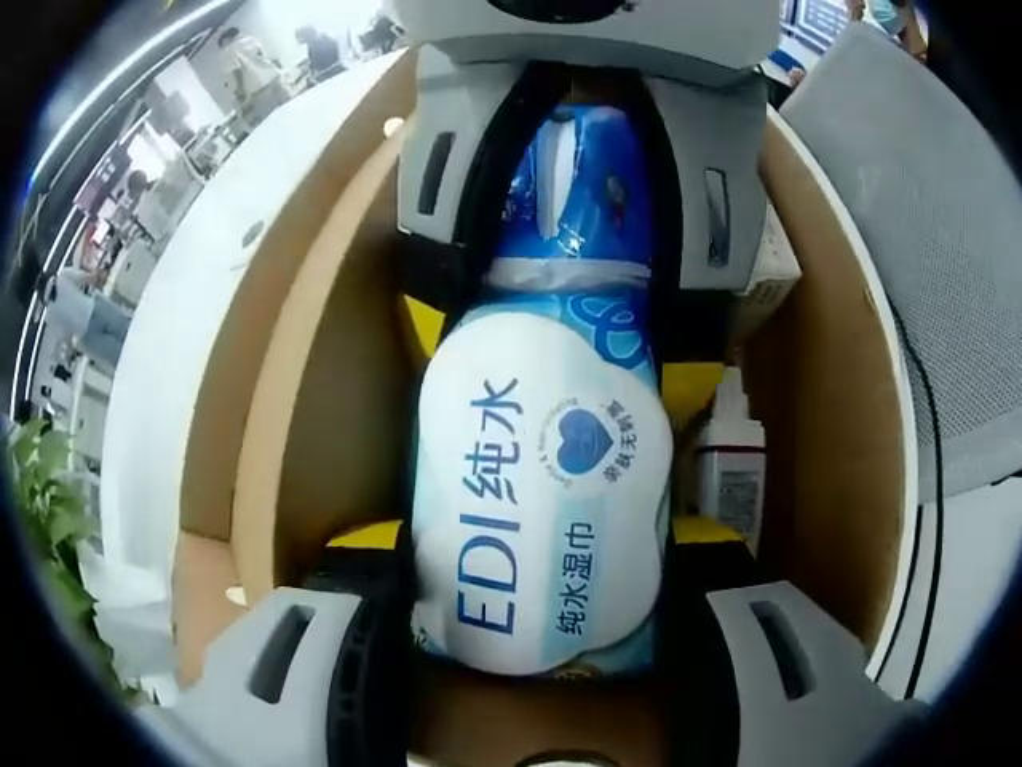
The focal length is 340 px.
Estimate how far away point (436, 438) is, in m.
0.097
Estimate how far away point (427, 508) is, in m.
0.093
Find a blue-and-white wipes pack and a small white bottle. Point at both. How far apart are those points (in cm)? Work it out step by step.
Blue-and-white wipes pack: at (545, 462), depth: about 8.7 cm
Small white bottle: at (732, 440), depth: about 10.8 cm
Offset across the image: about 7.2 cm
Depth offset = 10.8 - 8.7 = 2.1 cm
Straight-line distance = sqrt(offset across the image^2 + depth offset^2) = sqrt(7.2^2 + 2.1^2) = 7.5 cm
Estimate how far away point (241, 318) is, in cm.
16.1
